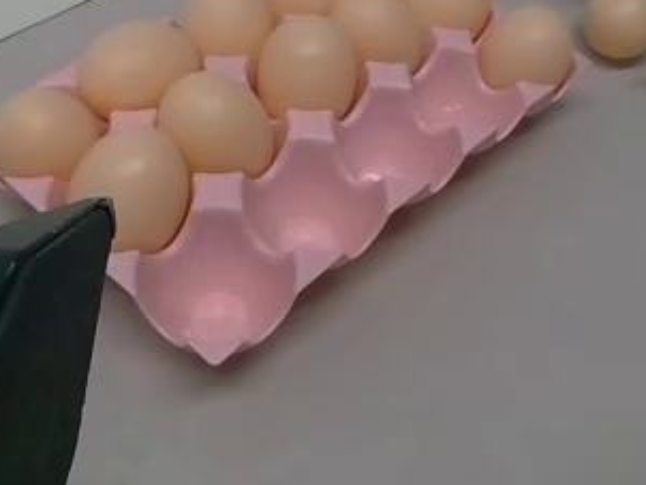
distance camera to the spot at pixel (210, 244): 10.6 inches
the spot at pixel (311, 274) distance to camera: 10.4 inches
distance from camera to the spot at pixel (403, 248): 12.3 inches
the spot at pixel (600, 50) depth value: 15.8 inches
est. distance the spot at pixel (403, 248) to the spot at pixel (159, 398): 4.2 inches
